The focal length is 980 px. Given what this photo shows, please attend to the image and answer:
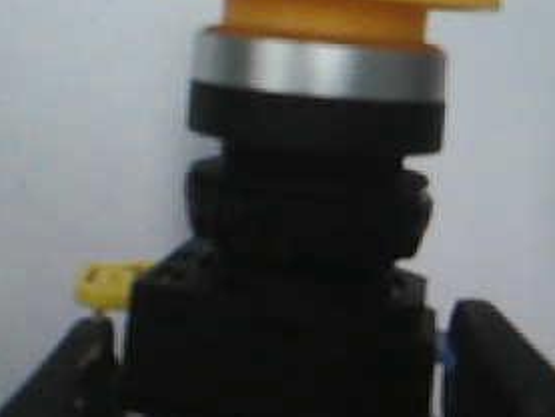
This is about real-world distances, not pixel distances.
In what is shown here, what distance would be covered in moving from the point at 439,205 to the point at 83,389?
0.101 meters

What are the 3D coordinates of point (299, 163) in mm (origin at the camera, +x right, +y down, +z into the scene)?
(2, -4, 97)

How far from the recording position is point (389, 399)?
94 millimetres

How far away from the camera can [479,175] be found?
0.613 ft

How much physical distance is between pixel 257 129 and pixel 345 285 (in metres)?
0.018

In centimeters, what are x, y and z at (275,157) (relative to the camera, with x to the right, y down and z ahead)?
(0.0, -0.5, 9.8)

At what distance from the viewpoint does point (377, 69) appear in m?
0.094

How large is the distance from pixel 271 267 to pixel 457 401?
0.027 m

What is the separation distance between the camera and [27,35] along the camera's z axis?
0.576 ft

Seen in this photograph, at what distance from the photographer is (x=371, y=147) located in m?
0.095

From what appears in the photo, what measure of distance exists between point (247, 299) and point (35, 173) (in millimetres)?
91

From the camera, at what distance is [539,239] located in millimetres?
189

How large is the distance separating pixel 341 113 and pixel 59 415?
3.8 centimetres

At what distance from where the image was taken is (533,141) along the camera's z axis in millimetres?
188

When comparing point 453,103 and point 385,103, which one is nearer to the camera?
point 385,103

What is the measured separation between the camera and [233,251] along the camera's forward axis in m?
0.100

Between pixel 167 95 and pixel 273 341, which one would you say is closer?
pixel 273 341

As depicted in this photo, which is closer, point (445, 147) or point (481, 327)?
point (481, 327)

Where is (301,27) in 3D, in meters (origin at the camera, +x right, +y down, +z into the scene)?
(0.002, -0.018, 0.094)

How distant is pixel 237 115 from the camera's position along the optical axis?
0.096 m
